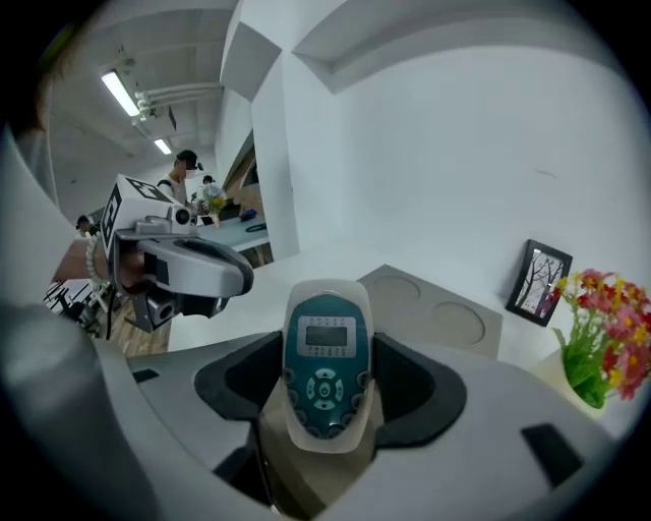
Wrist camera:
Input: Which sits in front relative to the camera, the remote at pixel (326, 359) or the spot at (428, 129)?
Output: The remote at pixel (326, 359).
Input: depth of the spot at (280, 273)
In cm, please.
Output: 41.9 cm.
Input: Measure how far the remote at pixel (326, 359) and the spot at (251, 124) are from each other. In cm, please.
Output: 127.4 cm.
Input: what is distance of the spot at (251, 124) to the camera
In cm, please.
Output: 76.8 cm.
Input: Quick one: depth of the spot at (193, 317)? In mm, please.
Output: 267 mm.
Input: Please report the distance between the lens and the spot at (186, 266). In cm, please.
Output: 8.6 cm.
